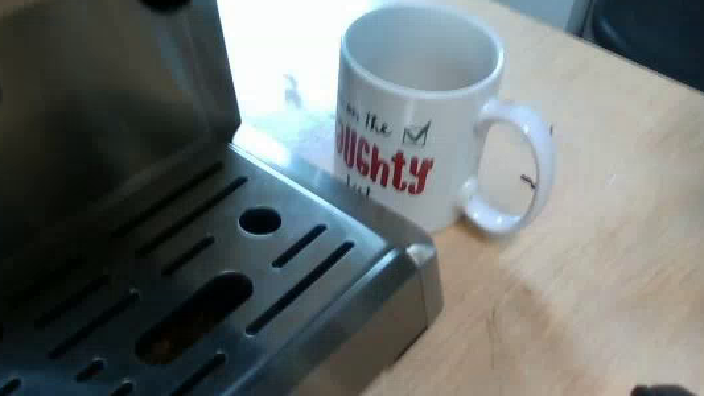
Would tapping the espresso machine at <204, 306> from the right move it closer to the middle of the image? No
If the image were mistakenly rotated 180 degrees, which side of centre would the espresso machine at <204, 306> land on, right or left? Right
